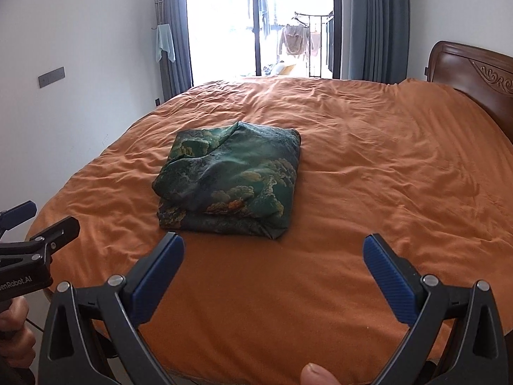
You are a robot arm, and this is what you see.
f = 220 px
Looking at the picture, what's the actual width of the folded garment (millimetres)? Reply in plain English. Roughly 252 mm.
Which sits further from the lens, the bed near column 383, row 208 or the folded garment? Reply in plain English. Probably the bed.
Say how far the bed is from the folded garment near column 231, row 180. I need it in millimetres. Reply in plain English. Straight line: 322 mm.
